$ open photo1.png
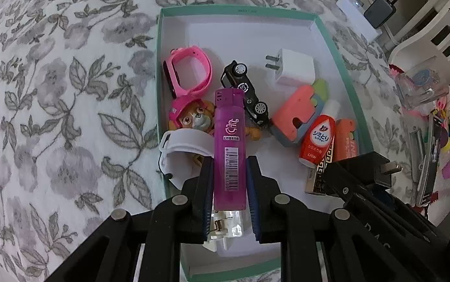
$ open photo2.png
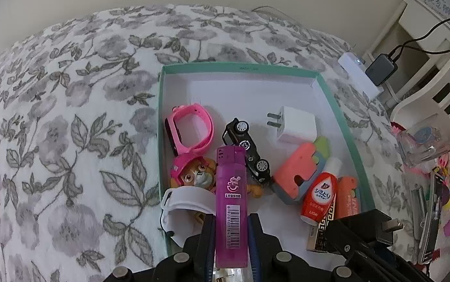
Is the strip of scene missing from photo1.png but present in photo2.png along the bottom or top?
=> top
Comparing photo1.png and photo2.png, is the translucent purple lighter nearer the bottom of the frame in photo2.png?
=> yes
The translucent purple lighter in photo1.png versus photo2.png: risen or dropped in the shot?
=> risen
